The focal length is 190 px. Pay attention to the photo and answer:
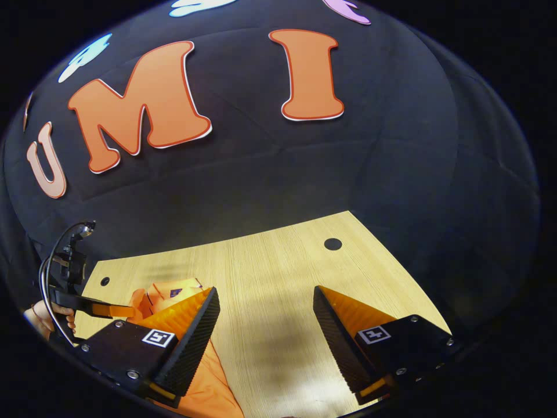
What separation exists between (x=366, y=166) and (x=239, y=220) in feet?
1.465

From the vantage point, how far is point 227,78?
286 mm

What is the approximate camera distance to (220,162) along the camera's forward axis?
16.70 inches

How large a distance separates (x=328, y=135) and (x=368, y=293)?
1.475 ft

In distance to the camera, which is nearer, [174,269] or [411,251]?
[174,269]

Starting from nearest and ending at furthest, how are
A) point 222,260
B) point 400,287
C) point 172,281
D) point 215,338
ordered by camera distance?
1. point 215,338
2. point 400,287
3. point 172,281
4. point 222,260

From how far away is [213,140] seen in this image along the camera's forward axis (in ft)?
1.248

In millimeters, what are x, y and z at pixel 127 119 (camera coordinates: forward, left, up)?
(268, 334, 239)

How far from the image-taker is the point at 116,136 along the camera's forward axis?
0.284 meters

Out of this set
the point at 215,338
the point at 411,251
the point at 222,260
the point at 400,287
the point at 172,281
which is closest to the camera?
the point at 215,338

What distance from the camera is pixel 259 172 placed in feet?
1.533

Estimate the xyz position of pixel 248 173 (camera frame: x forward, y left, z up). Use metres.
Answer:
(0.464, 0.077, 0.102)

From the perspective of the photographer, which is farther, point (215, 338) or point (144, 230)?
point (144, 230)

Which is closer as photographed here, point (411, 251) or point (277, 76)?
point (277, 76)

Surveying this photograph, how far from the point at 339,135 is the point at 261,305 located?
516 millimetres

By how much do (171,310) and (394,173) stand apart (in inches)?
25.61

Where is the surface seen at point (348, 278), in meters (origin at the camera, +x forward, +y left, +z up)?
(0.413, -0.179, -0.196)

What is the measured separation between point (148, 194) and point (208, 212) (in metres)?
0.190

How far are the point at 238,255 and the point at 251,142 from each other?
36.8 cm

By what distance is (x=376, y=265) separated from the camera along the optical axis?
16.96 inches

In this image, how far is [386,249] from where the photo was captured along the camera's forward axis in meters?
0.469

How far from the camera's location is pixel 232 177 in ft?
1.507

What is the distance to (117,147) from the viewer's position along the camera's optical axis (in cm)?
30.4
